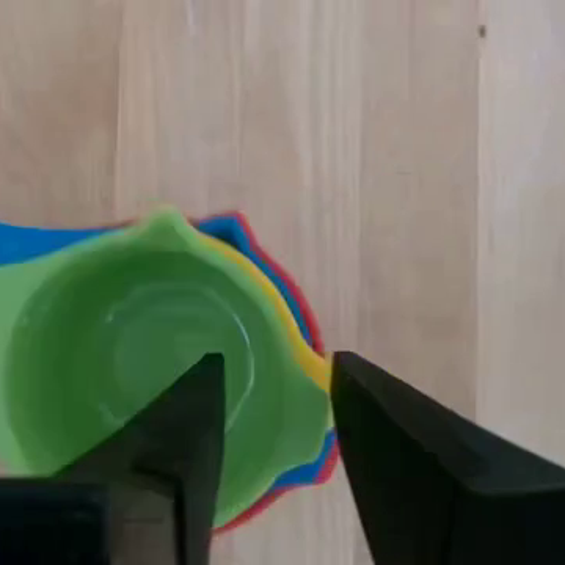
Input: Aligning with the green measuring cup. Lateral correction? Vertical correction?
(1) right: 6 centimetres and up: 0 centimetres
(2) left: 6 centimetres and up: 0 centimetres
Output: (2) left: 6 centimetres and up: 0 centimetres
